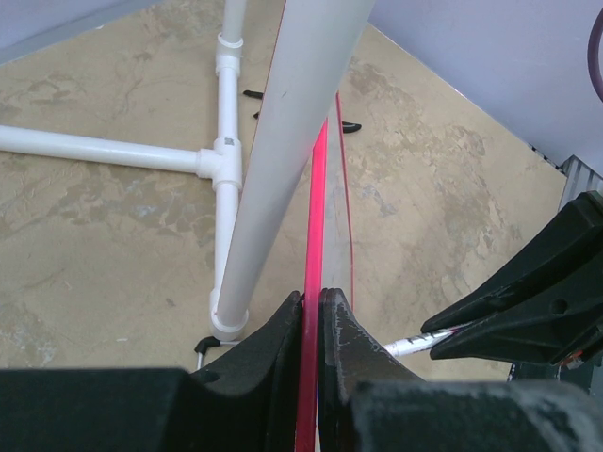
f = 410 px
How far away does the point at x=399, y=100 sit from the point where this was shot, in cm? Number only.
68.1
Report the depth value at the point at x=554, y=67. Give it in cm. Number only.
67.2
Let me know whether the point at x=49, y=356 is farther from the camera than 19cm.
yes
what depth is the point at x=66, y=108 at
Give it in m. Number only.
0.492
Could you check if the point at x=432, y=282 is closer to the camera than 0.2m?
no
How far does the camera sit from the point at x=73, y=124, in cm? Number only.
48.4
